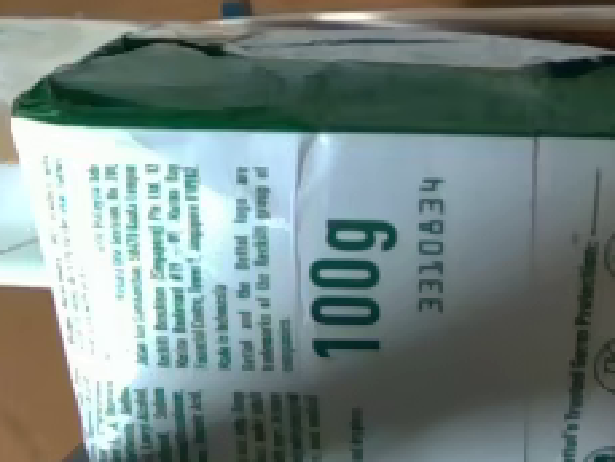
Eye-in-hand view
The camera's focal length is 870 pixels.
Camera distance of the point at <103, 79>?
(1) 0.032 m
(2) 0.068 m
(2)
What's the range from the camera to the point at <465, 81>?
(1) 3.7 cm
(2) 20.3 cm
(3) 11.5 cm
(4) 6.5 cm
(4)
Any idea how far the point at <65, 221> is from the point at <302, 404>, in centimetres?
2.2 cm
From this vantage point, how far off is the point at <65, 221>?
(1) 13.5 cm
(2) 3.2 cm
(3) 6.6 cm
(3)
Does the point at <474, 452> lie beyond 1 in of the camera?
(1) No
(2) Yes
(2)
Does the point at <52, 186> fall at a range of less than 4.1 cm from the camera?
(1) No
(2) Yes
(1)
